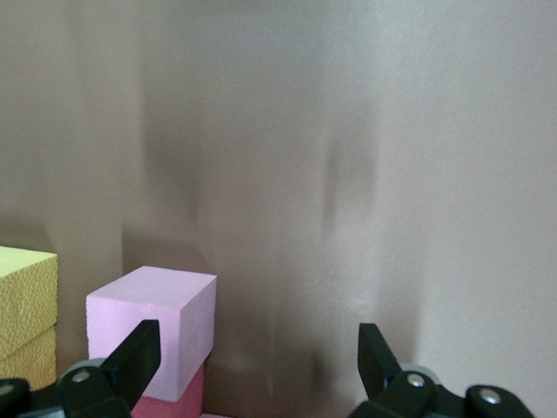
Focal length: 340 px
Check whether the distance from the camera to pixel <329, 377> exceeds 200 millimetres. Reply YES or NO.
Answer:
YES
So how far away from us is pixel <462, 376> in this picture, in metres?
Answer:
0.238 metres
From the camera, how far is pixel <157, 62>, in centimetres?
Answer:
23.4 centimetres
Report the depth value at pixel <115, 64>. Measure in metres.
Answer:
0.238 metres
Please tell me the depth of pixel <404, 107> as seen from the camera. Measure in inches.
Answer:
8.6 inches
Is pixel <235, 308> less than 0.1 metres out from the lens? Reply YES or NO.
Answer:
NO
